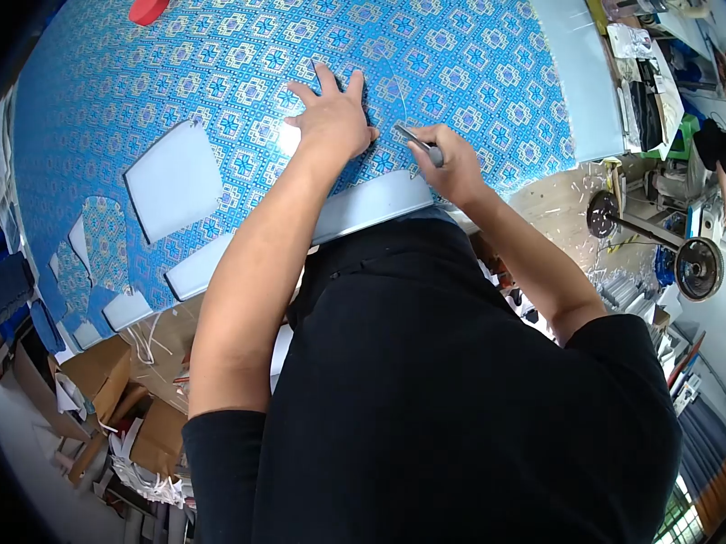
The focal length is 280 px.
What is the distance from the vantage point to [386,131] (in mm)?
381

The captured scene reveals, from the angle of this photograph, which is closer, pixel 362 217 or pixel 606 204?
pixel 362 217

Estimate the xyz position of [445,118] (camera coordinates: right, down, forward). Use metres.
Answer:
(0.125, -0.242, 0.376)

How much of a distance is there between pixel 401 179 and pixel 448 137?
0.12 metres

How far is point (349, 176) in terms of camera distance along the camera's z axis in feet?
1.35

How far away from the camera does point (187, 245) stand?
436 mm

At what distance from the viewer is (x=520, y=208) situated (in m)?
1.32

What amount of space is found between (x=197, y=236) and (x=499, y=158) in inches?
21.13

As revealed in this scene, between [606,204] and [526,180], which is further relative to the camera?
[606,204]

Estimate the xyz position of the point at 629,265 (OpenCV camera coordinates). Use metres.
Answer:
(2.256, -0.043, 1.557)

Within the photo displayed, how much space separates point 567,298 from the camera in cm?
30.9

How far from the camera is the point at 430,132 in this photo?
31.6 cm

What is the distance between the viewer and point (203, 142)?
1.197 feet

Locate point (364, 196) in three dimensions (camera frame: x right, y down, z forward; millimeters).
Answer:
(1, -117, 424)

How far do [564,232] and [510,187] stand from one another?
1.41 meters

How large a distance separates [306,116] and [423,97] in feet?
0.62

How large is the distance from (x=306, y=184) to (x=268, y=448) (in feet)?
0.76

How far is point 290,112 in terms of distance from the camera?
1.179ft

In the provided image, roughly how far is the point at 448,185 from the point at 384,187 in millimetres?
107

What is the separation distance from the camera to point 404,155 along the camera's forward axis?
1.313ft
